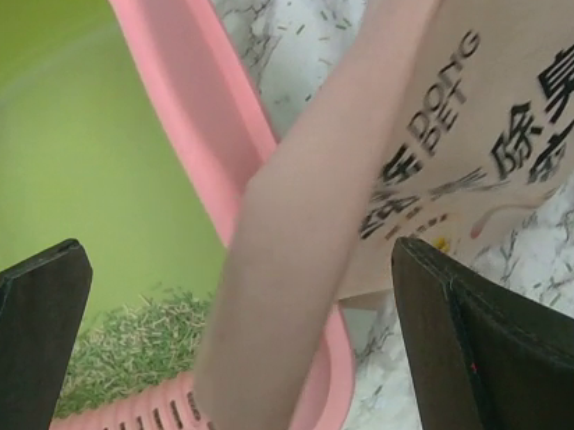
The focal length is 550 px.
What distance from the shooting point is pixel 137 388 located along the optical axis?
0.391 meters

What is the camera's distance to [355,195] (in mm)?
99

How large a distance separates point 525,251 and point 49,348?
0.314m

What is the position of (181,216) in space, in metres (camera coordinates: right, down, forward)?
(-0.078, 0.001, 0.405)

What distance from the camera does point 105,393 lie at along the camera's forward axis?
0.400m

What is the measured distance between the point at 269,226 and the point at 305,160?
1.4cm

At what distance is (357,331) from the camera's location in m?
0.380

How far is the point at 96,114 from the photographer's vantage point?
16.52 inches

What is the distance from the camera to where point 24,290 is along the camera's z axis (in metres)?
0.107

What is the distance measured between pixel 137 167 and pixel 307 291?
1.103 feet

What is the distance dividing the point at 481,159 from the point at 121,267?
1.045ft

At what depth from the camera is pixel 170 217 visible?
40.7 cm

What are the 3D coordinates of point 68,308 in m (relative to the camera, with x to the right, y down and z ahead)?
(-0.053, 0.023, 0.132)

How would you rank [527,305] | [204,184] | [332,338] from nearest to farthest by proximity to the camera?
[527,305], [204,184], [332,338]

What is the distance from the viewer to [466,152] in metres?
0.152

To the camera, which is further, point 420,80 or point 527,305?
point 420,80

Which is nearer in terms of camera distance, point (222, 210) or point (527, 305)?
point (527, 305)

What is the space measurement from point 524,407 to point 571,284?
0.310 metres

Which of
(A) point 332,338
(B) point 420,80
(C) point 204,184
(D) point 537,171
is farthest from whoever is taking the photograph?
(A) point 332,338

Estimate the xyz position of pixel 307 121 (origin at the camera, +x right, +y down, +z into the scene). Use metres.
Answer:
(0.004, -0.018, 0.105)

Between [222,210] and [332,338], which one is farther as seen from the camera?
[332,338]

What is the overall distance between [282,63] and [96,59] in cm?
15.0

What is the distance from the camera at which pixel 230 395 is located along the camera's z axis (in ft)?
0.367
